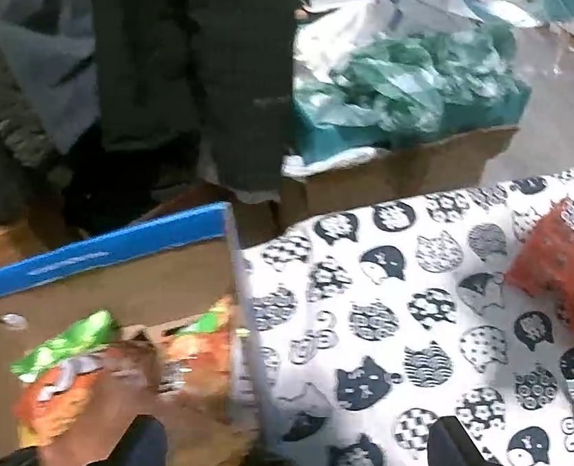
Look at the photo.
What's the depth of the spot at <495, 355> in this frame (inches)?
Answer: The depth is 11.2 in.
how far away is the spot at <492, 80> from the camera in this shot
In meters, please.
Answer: Depth: 0.455 m.
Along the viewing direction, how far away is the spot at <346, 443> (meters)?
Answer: 0.244 m, roughly.
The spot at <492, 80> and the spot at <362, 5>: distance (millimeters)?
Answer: Somewhere around 238 mm.
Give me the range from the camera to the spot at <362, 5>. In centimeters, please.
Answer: It's 57.4 cm away.
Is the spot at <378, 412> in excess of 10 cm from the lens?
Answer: Yep.
